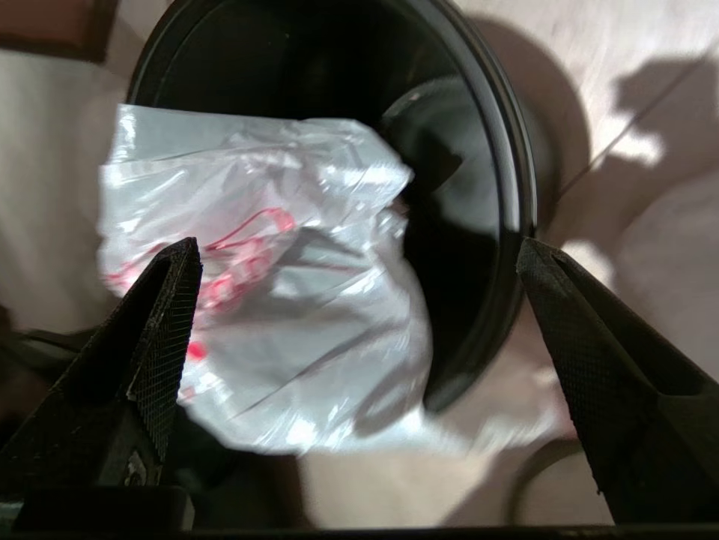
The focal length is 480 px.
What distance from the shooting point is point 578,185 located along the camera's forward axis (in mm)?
411

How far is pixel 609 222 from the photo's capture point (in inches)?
15.96

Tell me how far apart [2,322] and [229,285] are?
107.4cm

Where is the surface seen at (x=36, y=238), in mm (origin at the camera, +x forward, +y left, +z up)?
(902, 644, 63)

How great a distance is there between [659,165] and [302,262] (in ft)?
0.919

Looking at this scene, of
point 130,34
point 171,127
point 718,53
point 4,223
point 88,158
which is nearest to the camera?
point 171,127

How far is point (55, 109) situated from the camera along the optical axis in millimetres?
778

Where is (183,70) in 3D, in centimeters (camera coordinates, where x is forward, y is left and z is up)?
(34.1, 13.0, 14.5)

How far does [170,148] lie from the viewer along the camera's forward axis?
289 mm

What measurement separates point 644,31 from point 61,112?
828 millimetres

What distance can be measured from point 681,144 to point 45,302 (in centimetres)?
105.8

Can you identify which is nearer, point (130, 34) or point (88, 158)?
point (130, 34)

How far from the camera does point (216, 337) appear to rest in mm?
283

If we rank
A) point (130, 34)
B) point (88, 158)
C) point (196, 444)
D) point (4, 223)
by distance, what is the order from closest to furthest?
point (196, 444)
point (130, 34)
point (88, 158)
point (4, 223)

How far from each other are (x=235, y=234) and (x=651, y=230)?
0.275 metres

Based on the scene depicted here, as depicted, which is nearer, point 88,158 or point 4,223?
point 88,158

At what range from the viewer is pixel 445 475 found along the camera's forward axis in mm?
541

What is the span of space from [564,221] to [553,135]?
72 mm

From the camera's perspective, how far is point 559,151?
0.412 meters

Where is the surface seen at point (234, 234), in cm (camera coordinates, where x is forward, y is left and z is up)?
(30.8, 8.3, 2.3)

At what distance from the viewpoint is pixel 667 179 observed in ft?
1.239

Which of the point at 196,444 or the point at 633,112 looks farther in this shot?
the point at 196,444

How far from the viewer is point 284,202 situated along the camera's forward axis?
312mm
